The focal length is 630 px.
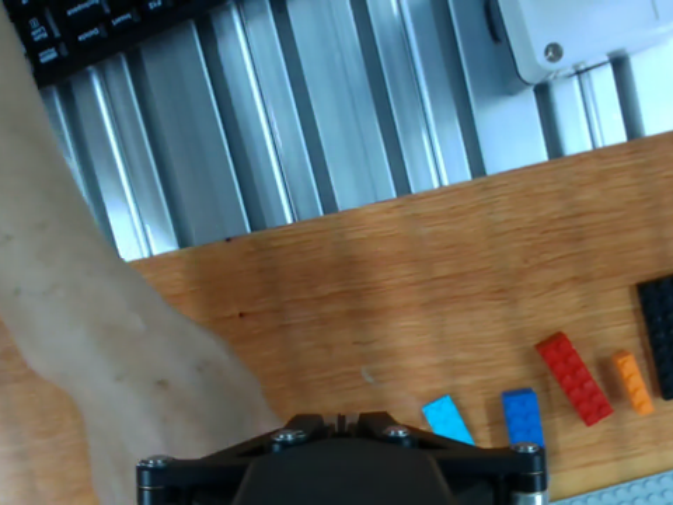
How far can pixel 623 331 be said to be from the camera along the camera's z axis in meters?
0.332

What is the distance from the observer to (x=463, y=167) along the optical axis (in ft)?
1.086

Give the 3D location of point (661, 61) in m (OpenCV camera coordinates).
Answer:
(0.164, -0.097, 0.320)

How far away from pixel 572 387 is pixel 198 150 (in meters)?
0.232

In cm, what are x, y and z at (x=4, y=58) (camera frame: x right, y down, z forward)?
(-11.9, -7.0, 23.2)

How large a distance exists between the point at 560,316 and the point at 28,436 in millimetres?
298

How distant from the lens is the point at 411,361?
34.0cm

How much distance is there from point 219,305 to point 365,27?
6.48 inches

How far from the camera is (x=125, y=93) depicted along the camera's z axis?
0.338 meters

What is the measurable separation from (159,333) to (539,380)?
8.05 inches

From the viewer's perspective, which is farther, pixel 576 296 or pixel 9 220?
pixel 576 296

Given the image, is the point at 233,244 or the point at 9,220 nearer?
the point at 9,220

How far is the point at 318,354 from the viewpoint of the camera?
342mm

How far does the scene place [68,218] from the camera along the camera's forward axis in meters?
0.230

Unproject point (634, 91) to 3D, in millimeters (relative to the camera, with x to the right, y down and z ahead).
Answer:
(152, -82, 322)

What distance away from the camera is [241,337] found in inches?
13.53

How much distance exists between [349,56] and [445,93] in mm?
53

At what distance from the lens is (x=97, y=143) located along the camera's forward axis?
1.119 feet

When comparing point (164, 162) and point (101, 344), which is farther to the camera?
point (164, 162)

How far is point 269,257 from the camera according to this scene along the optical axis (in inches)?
13.35

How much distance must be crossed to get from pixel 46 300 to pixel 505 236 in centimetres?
22.0
